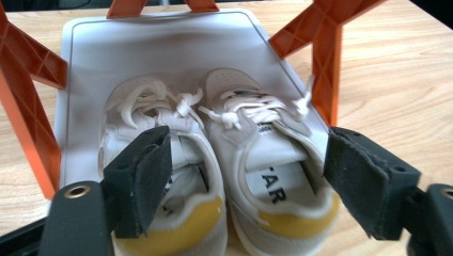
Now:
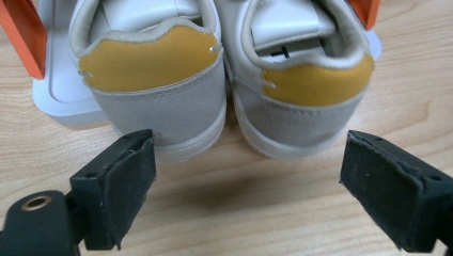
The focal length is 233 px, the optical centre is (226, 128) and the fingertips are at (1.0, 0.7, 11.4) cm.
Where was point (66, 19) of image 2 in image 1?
[79, 138]
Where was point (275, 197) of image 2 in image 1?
out of view
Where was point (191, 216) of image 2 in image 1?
out of view
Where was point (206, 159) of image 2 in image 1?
out of view
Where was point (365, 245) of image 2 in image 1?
out of view
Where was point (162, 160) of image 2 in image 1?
out of view
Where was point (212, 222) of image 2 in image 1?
out of view
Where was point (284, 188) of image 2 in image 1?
out of view
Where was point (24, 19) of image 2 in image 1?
[43, 145]
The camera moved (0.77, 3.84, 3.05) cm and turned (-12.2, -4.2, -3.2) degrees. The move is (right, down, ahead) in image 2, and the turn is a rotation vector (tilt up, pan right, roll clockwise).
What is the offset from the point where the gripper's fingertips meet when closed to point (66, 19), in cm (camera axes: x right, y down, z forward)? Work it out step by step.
Same point in image 1: (79, 138)
Lens distortion: small
Without the rotation = (79, 138) rotated by (12.2, 4.2, 3.2) degrees = (101, 81)
Disparity in y = 81 - 19 = 62 px
Pixels from centre = 81 - 128 = -47 px
Depth = (focal length × move down - pixels from centre × move ahead) / disparity = (233 × 3.84 - (-47) × 3.05) / 62 = (894.72 - (-143.35)) / 62 = 1038.07 / 62 = 16.7 cm
Right of the camera ≈ -11.6 cm
Down from the camera ≈ -7.9 cm
From the fingertips = (right, down, depth) - fingertips = (-11.6, -7.9, 16.7) - (1.0, 0.7, 11.4) = (-12.6, -8.6, 5.3) cm
Is that point where the fingertips would close? no
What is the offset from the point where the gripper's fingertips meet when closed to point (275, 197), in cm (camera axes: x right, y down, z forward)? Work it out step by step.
Same point in image 1: out of view, so can't triangulate
Depth by eye ≈ 13.7 cm
Right of the camera = (x - centre x) × depth / focal length = (275 - 226) × 13.7 / 233 = 2.9 cm
Down from the camera = (y - centre y) × depth / focal length = (197 - 128) × 13.7 / 233 = 4.1 cm
From the fingertips = (right, down, depth) - fingertips = (2.9, 4.1, 13.7) - (1.0, 0.7, 11.4) = (1.9, 3.4, 2.3) cm
Is that point where the fingertips would close? no
